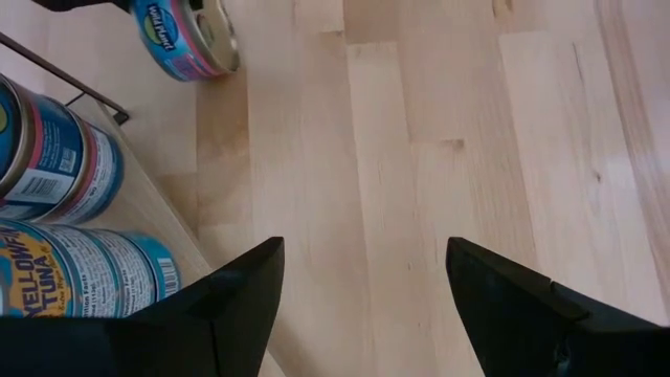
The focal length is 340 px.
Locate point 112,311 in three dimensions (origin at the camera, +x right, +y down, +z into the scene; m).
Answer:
(-0.111, 0.059, 0.165)

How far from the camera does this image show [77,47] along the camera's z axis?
1.039ft

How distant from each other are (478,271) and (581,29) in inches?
13.46

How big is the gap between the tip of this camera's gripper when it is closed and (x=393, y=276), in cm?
18.2

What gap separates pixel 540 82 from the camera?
30.5cm

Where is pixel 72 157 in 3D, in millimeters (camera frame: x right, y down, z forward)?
(-160, -21, 203)

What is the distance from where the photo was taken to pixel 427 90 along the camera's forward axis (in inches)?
12.04

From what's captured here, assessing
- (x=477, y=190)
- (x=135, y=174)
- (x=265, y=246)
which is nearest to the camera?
(x=265, y=246)

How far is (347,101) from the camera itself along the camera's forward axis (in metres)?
0.306

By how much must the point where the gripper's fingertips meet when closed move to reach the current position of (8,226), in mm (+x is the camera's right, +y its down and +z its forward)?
(-147, -5, 30)

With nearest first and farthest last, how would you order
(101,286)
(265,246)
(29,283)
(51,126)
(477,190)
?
1. (265,246)
2. (29,283)
3. (101,286)
4. (51,126)
5. (477,190)

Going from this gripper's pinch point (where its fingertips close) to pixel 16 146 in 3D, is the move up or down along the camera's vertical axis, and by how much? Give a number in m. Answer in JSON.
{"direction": "up", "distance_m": 0.042}

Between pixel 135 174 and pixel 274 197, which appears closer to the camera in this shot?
pixel 135 174

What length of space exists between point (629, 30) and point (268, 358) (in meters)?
0.421

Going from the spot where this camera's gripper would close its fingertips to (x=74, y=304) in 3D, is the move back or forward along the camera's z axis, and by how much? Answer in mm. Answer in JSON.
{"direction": "forward", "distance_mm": 32}

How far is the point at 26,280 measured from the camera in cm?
12.4

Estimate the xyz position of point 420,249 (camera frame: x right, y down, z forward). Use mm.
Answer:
(69, 48, 284)

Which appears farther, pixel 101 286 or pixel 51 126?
pixel 51 126

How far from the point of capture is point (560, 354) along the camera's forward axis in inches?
2.41

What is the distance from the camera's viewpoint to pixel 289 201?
0.959 ft

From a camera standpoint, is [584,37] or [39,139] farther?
[584,37]

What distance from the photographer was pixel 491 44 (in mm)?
312

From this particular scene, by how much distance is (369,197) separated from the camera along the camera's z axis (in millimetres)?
292

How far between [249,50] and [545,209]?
0.300 metres

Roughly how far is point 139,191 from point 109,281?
10.3 centimetres

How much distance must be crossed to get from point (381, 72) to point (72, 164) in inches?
9.66

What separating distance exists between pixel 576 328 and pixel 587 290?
0.280 metres
